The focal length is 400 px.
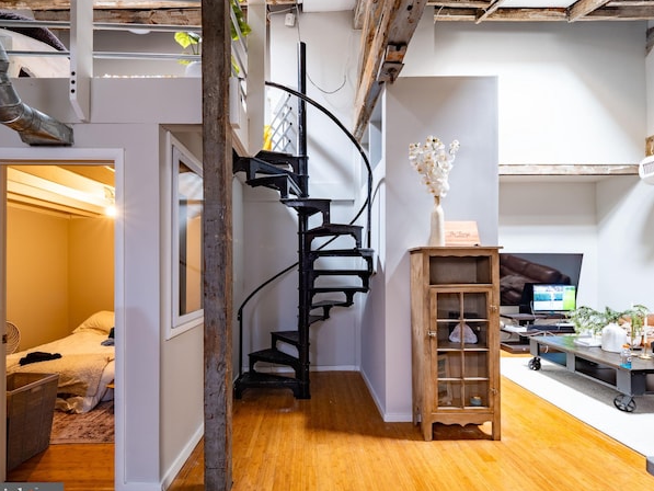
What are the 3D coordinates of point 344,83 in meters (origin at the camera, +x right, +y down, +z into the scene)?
(0.23, -2.08, 5.15)

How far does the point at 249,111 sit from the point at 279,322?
9.06 ft

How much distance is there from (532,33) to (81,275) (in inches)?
293

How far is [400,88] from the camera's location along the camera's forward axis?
3.43 metres

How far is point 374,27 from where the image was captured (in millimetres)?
3127

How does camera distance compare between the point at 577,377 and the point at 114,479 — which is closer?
the point at 114,479

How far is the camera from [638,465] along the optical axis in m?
2.62

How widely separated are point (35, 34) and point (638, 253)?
7.72 m

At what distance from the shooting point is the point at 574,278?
639cm

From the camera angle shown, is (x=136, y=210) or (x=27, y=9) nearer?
(x=136, y=210)

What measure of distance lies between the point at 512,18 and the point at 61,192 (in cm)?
594

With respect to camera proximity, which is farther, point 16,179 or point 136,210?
point 16,179

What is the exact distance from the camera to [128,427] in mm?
2318

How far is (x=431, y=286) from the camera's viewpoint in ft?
9.95

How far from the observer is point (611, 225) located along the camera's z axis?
621 cm

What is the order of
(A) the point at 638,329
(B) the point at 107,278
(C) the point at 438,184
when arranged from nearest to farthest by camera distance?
(C) the point at 438,184
(A) the point at 638,329
(B) the point at 107,278

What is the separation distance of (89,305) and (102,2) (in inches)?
160

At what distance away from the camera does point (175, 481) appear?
2.45 m

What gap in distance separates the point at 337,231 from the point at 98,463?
8.10ft

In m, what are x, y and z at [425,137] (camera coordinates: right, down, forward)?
(0.85, -0.93, 3.44)

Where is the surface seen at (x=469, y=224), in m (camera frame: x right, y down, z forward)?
(1.20, -0.18, 3.37)

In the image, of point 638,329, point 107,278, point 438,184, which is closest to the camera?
point 438,184

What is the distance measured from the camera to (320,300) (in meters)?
5.13
